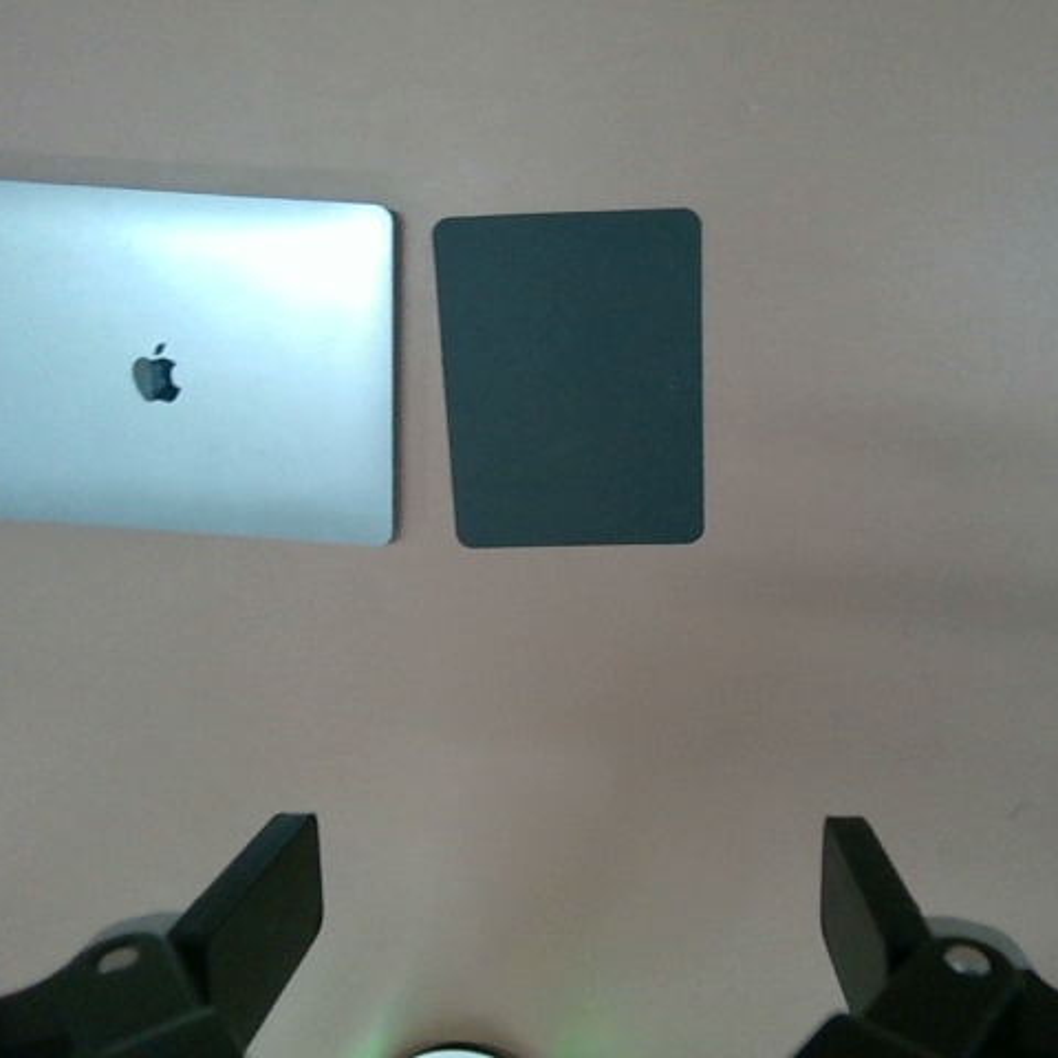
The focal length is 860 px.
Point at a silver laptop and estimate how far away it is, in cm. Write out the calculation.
Location: (144, 358)
Endpoints: (141, 527), (163, 193)
Apparent span = sqrt((163 - 141)^2 + (527 - 193)^2) = 335 px
Actual span ≈ 21.2 cm
Depth = focal length * actual span / apparent span = 860 * 21.2 / 335 = 54.4 cm
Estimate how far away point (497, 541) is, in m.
0.569
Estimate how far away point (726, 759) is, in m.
0.609
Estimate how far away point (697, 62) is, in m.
0.492
